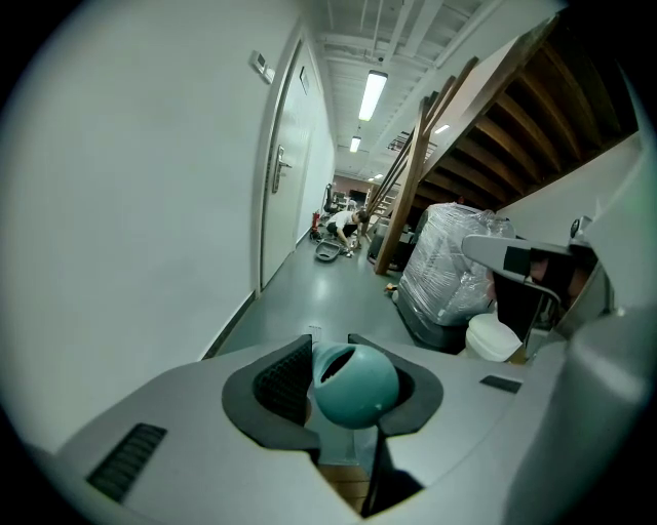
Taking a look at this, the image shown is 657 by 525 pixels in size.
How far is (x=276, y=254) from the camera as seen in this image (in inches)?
61.27

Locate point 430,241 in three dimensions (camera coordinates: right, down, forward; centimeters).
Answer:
(83.6, -17.6, 115.7)

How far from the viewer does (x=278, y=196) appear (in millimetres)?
1205

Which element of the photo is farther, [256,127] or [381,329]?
[381,329]

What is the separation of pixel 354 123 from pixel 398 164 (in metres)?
1.87

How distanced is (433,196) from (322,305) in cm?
193.5

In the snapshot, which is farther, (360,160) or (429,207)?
(360,160)

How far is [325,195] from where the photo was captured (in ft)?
15.38

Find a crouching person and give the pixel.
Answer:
(343, 220)

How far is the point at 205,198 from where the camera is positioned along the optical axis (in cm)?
48.7

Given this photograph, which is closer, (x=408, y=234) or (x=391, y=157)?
(x=408, y=234)

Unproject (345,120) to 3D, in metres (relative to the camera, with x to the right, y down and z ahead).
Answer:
(0.347, -3.290, 2.826)

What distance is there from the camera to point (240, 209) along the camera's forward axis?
76.2 centimetres

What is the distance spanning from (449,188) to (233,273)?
2.37m

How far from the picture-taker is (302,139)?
51.98 inches

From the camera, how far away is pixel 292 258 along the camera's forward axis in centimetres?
210.0

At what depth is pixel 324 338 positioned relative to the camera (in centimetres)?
105.5

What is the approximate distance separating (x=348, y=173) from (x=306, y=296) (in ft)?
14.75
